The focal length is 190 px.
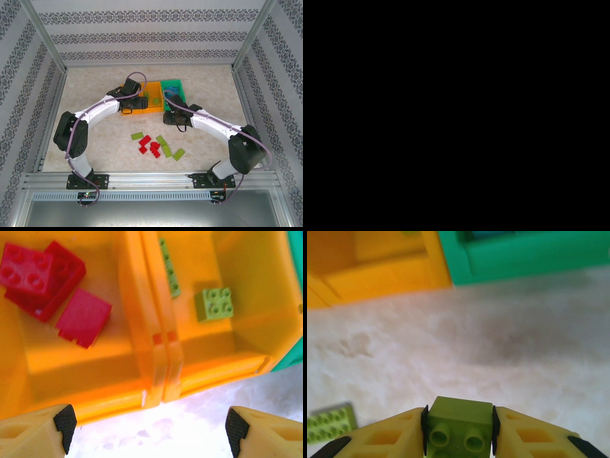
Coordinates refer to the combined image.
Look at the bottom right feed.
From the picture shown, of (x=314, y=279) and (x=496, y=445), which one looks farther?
(x=314, y=279)

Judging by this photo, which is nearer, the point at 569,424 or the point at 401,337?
the point at 569,424

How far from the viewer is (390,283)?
15.2 centimetres

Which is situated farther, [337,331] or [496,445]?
[337,331]

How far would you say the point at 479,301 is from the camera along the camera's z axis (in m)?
0.171

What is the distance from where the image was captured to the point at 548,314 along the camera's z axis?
15.8 cm

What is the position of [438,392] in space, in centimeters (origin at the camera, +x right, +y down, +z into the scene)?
(-2.0, 4.5, 18.4)

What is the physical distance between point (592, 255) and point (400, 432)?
0.486 ft

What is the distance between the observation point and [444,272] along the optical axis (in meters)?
0.137

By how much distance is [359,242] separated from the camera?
0.195 m

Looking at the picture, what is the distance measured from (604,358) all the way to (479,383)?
0.343 ft

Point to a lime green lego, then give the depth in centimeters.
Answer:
(458, 425), 8.2 centimeters

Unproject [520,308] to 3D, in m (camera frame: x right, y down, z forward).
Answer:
(0.054, -0.034, 0.163)

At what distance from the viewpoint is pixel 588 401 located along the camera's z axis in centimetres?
15.3

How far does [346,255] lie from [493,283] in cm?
14.8

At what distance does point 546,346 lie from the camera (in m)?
0.159

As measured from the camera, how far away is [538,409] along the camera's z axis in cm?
16.2

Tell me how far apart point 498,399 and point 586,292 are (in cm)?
11.6
